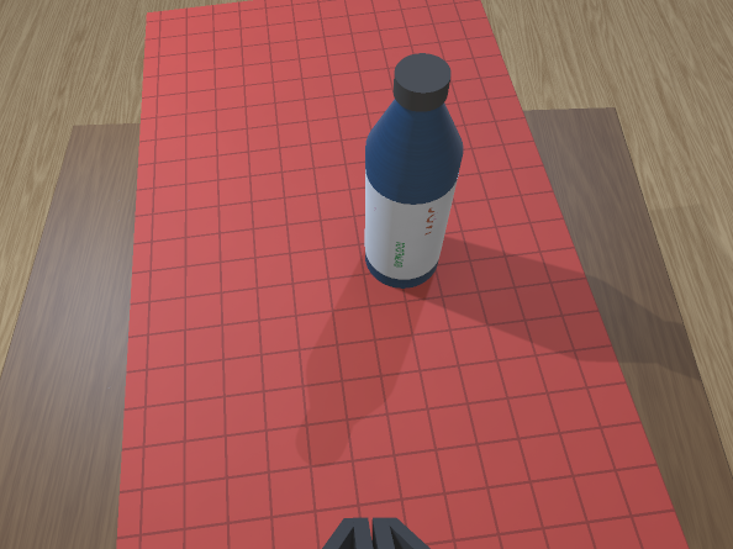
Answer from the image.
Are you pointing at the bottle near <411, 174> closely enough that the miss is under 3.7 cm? Nope.
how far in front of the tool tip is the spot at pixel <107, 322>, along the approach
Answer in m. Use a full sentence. Counting only the direction the gripper points, the spot at pixel <107, 322> is ahead of the jaw tips by 0.346 m.
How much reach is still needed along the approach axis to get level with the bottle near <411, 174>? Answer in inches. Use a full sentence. In the gripper's forward direction, the gap from the tips to the bottle near <411, 174> measures 9.5 in.
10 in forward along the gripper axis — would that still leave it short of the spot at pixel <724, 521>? Nope.
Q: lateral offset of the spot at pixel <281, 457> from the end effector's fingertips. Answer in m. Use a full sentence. I need to move sideways to line up with the spot at pixel <281, 457>, and the move is 0.034 m left.
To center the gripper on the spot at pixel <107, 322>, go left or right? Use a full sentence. From the hand's current position, the spot at pixel <107, 322> is to the left.
